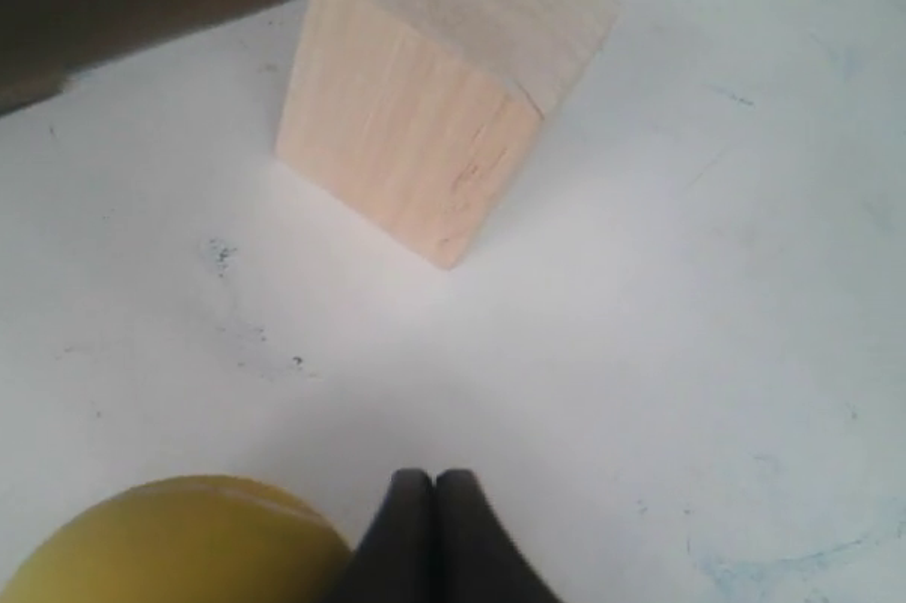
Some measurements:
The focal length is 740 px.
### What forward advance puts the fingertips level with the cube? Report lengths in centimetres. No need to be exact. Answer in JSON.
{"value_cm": 8}

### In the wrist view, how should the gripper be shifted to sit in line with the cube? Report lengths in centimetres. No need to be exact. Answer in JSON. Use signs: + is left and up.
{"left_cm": 0, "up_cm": 6}

